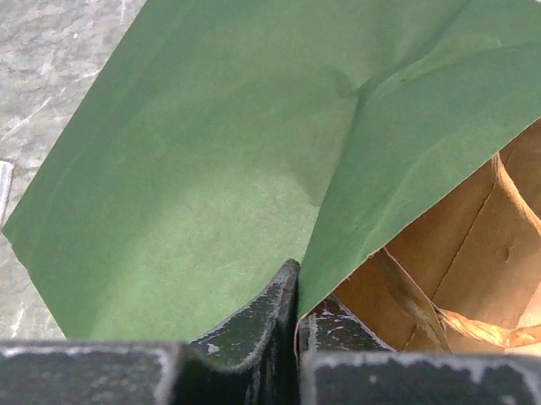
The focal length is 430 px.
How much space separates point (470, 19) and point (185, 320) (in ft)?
0.55

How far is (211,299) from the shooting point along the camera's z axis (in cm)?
19.0

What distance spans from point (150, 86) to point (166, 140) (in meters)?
0.04

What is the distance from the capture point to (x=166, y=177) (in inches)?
8.61

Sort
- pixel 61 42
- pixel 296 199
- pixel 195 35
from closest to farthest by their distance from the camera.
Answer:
pixel 296 199 < pixel 195 35 < pixel 61 42

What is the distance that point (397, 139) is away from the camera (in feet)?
0.44

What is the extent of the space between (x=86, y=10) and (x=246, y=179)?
0.30m

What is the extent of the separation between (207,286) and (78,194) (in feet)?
0.31

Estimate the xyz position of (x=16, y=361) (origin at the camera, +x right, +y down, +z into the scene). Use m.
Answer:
(-0.020, 0.013, 0.036)

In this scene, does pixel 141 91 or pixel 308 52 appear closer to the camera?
pixel 308 52

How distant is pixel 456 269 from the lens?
21.6cm

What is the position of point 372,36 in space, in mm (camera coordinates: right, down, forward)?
(45, -73, 188)

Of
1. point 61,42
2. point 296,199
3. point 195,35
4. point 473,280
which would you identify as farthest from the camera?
point 61,42

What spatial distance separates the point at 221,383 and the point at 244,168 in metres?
0.17

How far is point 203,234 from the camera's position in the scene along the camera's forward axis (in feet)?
0.67

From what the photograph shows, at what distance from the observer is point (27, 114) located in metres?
0.40

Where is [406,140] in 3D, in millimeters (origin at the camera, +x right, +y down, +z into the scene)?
(42, -19, 131)

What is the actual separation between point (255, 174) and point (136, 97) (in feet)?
0.28

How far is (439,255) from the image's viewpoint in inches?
8.57

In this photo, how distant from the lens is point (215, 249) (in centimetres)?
19.9

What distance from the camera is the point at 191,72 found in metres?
0.23

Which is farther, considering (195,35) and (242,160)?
(195,35)

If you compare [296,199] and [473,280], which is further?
[473,280]
